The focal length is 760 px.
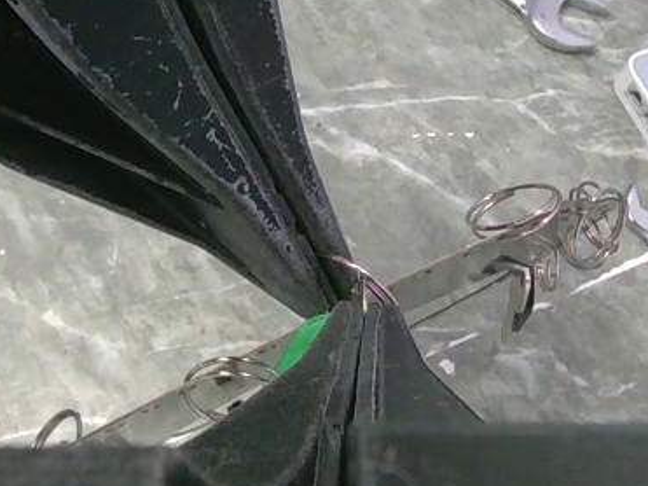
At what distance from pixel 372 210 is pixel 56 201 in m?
0.15

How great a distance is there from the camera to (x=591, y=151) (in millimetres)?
409

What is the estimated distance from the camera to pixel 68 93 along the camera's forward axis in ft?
0.45

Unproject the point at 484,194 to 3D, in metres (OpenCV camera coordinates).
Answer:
(0.086, -0.026, 0.396)

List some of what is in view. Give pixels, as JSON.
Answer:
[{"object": "green tag", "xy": [301, 340]}]

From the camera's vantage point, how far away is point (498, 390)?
1.178ft

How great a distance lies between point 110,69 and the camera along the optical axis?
0.11 m

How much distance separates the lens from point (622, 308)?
0.38 m

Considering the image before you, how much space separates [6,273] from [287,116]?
0.28 meters

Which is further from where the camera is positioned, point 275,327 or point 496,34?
point 496,34

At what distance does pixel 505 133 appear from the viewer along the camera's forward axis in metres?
0.41

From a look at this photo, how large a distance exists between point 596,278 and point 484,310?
0.208 ft

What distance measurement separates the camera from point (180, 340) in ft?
1.19

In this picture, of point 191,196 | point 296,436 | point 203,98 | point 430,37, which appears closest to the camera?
point 296,436

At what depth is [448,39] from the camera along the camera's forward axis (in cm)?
43.1

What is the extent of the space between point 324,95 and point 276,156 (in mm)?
284

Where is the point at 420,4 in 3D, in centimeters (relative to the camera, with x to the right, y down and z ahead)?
(5.7, -14.0, 43.9)

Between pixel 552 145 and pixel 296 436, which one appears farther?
pixel 552 145
